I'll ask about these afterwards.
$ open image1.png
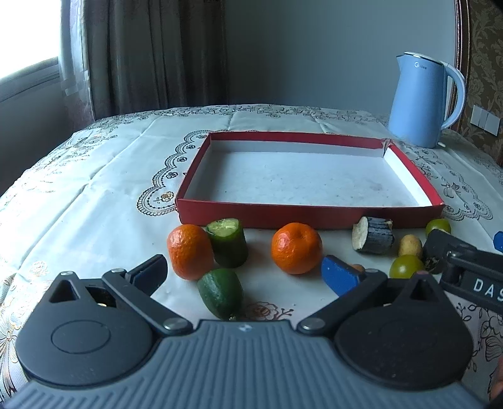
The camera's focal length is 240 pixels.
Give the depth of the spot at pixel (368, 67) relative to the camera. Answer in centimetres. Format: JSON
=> {"result_cm": 92.2}
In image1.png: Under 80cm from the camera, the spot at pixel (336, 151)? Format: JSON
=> {"result": true}
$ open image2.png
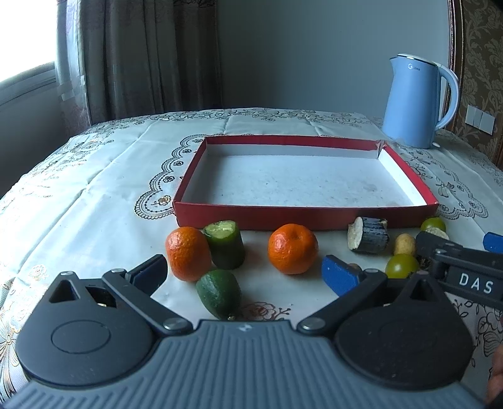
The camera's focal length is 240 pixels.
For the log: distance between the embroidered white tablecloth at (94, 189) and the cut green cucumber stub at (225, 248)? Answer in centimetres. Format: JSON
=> {"result_cm": 25.6}
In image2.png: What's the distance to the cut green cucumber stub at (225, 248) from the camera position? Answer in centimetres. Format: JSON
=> {"result_cm": 19.4}
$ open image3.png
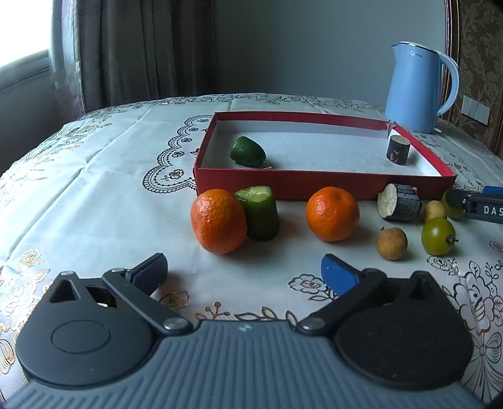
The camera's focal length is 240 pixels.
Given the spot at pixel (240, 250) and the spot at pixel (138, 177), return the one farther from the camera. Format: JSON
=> {"result": "spot at pixel (138, 177)"}
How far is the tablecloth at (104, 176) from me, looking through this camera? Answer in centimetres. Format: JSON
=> {"result_cm": 26.2}
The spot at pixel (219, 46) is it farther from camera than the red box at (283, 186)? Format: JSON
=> {"result": true}
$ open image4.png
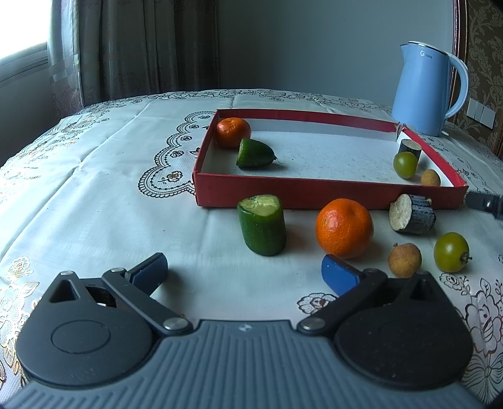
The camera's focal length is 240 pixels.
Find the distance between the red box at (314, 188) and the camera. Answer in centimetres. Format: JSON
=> {"result_cm": 18.4}
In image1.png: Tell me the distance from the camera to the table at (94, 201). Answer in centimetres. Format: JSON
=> {"result_cm": 27.9}
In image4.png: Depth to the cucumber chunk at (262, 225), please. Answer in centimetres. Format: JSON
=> {"result_cm": 15.2}
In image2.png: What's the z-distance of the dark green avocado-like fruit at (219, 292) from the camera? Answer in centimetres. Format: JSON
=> {"result_cm": 14.8}
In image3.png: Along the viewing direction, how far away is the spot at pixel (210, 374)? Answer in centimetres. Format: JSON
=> {"result_cm": 4.3}
